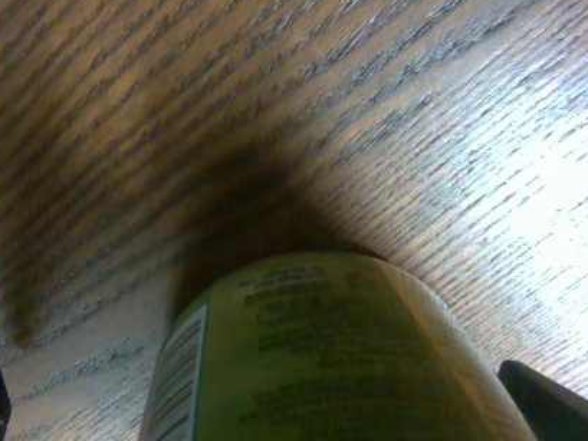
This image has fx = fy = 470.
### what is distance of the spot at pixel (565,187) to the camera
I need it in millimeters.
96 mm

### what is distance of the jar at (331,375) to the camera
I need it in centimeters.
5.8 cm

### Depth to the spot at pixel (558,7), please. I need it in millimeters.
82 mm

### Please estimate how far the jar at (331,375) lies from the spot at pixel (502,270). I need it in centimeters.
6.0 cm

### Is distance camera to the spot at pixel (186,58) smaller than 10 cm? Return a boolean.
True

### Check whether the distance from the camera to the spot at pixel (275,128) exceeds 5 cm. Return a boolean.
True

